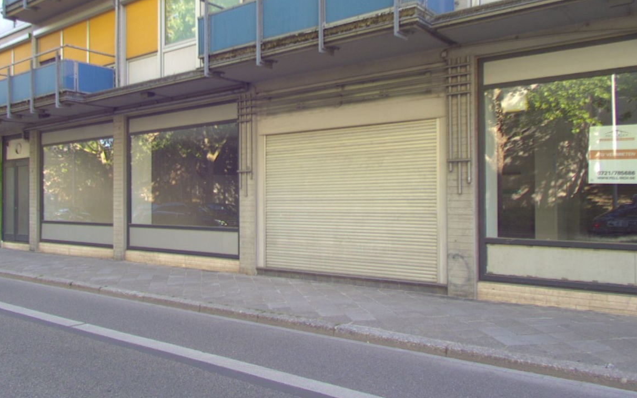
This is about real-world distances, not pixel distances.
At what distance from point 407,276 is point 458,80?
2935mm

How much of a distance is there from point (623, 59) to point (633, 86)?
1.35 metres

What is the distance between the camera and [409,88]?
8.71m

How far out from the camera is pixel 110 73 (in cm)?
1247

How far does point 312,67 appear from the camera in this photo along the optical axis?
9.44 m

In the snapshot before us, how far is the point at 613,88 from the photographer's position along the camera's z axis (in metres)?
8.70

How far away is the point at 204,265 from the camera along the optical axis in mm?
11172

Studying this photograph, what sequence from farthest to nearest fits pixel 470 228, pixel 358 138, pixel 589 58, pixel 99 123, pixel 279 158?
pixel 99 123, pixel 279 158, pixel 358 138, pixel 470 228, pixel 589 58

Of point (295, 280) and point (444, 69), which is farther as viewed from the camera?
point (295, 280)

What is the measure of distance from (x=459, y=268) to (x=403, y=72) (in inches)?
116

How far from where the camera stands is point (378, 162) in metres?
9.10

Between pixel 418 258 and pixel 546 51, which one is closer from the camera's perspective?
pixel 546 51

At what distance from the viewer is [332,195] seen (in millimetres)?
9603

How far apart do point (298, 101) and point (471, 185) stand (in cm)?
333

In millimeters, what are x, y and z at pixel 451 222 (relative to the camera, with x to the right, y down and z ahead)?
(1894, 335, 8444)

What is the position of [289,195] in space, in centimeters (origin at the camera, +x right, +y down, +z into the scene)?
(-54, -6, 1008)

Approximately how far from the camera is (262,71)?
9.45 m

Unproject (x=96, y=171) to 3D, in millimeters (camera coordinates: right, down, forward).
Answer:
(-6859, -810, 16339)

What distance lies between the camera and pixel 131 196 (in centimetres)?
1251

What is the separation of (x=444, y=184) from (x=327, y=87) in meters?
2.58

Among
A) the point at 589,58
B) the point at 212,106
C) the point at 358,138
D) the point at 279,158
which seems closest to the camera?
the point at 589,58

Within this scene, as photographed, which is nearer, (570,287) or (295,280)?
(570,287)

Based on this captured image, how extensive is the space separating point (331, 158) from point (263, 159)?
1.47 metres
